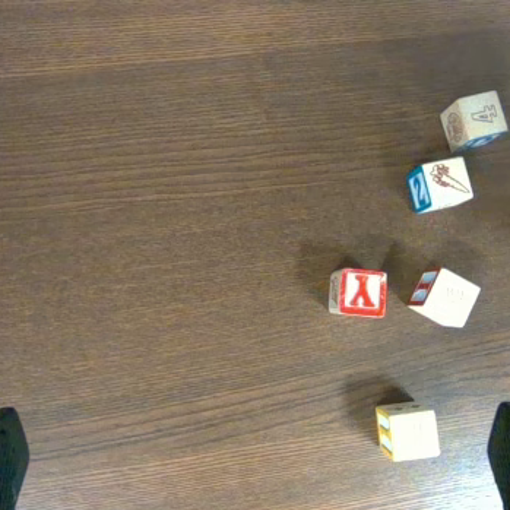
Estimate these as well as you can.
<question>If the jaws kept going straight ahead, would they pass within 0.04 metres of the red-faced cube at (358, 285)?</question>
<answer>No.</answer>
<question>L/R offset to the pale block at (408, 430) from the tips?</question>
<answer>Right: 0.095 metres.</answer>
<question>how far till the fingertips are even with the red-faced cube at (358, 285)</question>
<answer>0.203 metres.</answer>
